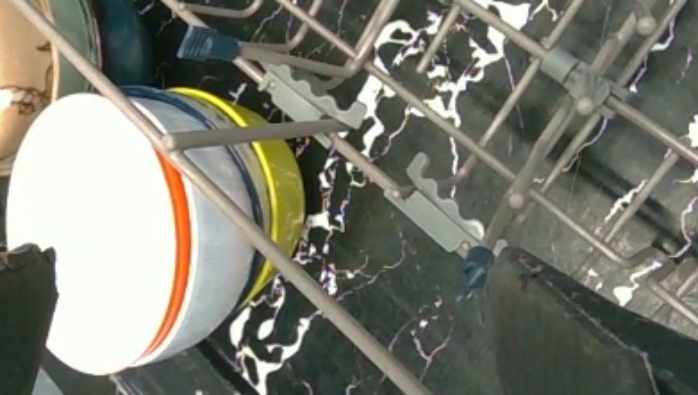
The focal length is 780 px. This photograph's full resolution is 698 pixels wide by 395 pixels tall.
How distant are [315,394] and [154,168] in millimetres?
175

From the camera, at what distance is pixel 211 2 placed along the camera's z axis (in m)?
0.412

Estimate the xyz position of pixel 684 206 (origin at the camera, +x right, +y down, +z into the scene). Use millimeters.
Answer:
(128, 3, 304)

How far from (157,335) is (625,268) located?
18.8cm

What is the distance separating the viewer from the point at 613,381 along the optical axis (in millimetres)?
93

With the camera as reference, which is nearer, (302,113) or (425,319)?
(302,113)

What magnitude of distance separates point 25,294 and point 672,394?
10.2cm

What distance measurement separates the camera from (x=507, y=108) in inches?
13.04

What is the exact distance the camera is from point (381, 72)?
35.2 cm

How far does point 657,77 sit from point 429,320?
0.148m

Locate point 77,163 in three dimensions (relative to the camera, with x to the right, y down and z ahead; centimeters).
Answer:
(-11.4, -1.4, 31.9)

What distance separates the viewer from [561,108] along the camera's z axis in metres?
0.321

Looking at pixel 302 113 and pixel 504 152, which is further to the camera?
pixel 504 152

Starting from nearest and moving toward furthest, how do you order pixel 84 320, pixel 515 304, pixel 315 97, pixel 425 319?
pixel 515 304 < pixel 315 97 < pixel 84 320 < pixel 425 319

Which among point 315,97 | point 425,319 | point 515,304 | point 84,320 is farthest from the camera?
point 425,319

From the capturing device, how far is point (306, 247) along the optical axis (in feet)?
1.318

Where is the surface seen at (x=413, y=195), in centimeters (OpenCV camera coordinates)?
(2.9, -0.1, 36.3)

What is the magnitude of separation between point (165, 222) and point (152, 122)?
1.73 inches

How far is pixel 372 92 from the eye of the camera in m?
0.369

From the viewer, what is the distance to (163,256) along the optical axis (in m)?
0.292

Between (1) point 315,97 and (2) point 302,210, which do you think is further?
(2) point 302,210

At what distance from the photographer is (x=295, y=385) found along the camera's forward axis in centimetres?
41.8

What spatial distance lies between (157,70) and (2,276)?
33.0cm
